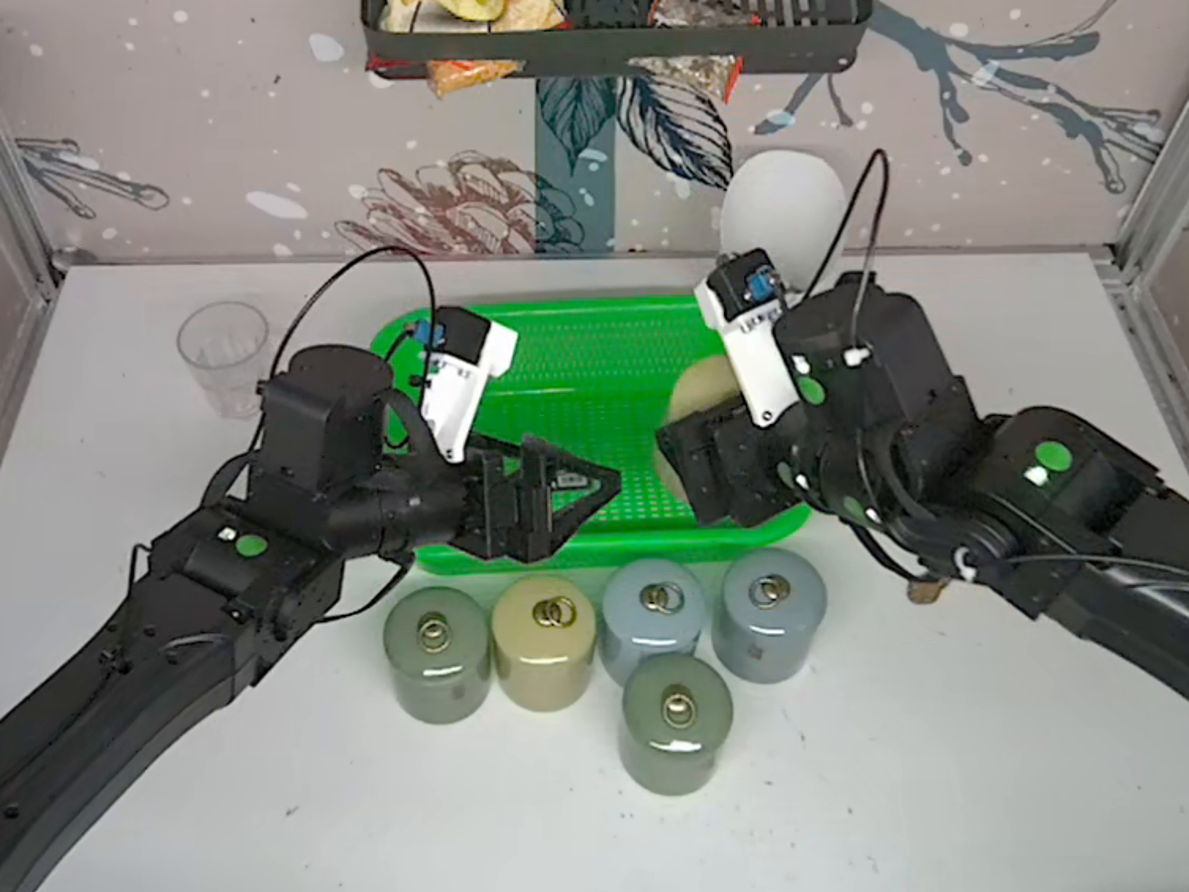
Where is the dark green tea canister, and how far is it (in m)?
(437, 639), 0.847 m
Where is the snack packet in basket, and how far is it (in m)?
(670, 8), 0.925 m
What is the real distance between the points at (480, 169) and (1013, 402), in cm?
58.0
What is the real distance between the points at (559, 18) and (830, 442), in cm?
47.7
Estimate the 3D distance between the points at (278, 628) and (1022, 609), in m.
0.355
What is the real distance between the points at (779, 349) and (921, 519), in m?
0.101
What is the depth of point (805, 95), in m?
1.150
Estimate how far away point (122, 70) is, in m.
1.107
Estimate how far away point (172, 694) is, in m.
0.518
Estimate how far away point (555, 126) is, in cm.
117.1
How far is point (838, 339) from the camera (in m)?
0.526
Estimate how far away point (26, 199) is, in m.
1.201
